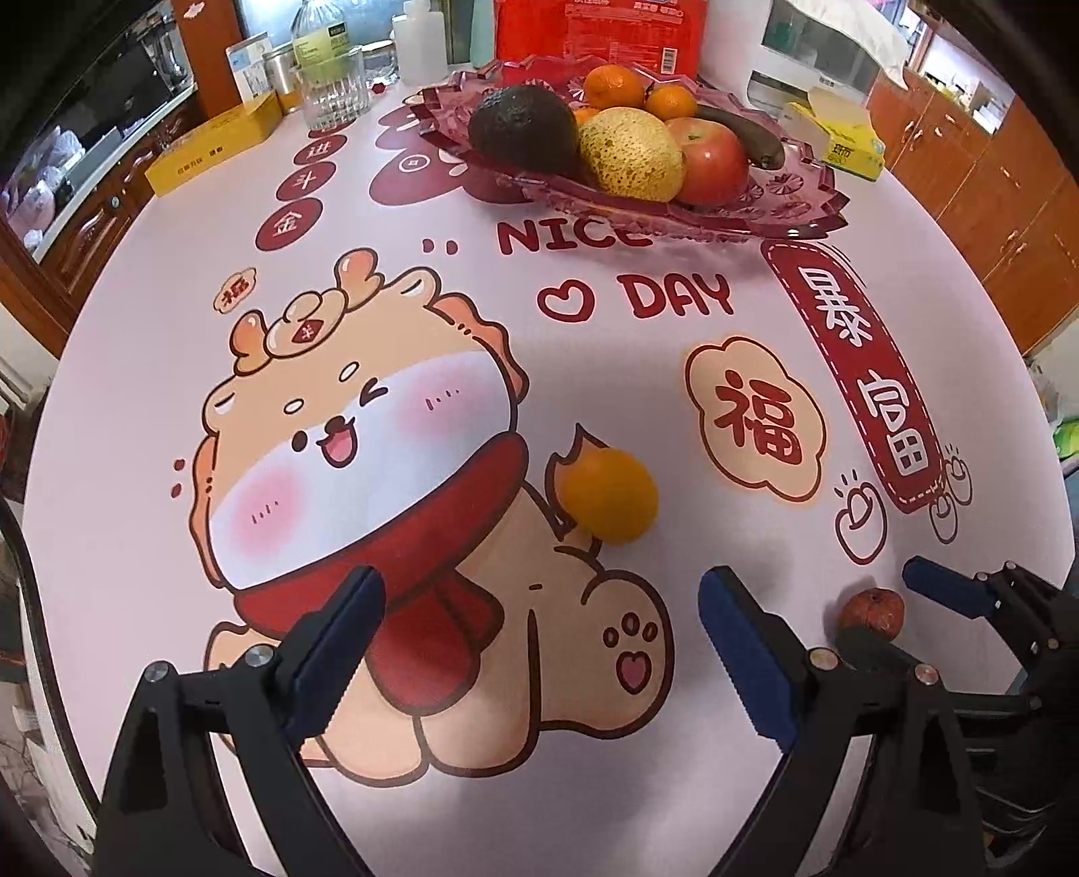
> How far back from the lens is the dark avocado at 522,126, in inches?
6.1
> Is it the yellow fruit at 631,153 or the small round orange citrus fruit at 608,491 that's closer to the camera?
small round orange citrus fruit
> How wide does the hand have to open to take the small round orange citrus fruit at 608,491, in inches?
1.4
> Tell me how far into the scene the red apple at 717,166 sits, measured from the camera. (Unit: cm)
19.1
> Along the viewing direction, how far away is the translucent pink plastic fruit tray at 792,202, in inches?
7.5
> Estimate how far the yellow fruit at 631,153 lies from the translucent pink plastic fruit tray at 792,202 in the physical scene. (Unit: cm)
11.4
